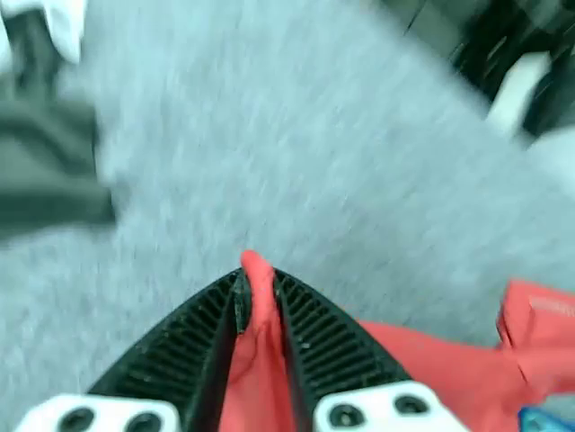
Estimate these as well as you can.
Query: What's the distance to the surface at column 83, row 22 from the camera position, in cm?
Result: 27.1 cm.
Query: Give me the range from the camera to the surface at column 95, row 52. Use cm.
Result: 27.2 cm.
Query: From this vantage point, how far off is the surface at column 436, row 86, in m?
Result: 0.339 m.
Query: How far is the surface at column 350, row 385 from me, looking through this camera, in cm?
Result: 8.2 cm.
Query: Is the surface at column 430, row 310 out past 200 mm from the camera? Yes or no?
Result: Yes.
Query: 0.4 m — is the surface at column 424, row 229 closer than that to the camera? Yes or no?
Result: Yes.
